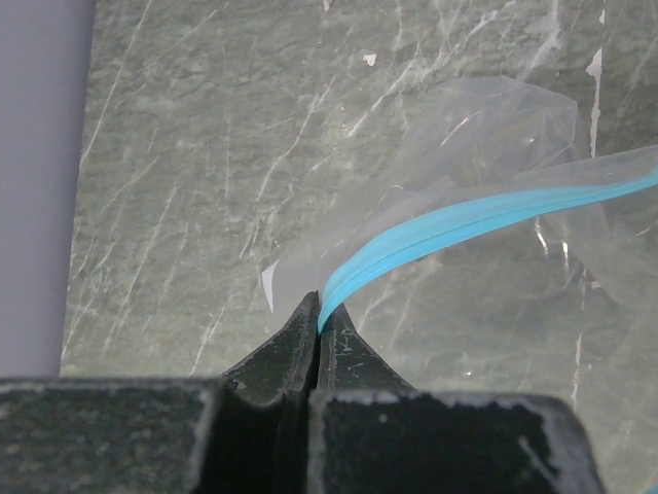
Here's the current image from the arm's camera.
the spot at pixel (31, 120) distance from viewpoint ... 471 mm
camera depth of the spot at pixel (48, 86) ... 486 mm
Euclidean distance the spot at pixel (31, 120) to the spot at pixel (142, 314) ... 234 mm
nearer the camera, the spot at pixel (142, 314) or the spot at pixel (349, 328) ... the spot at pixel (349, 328)
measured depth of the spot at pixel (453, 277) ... 353 mm
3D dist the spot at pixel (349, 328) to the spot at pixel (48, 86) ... 522 mm
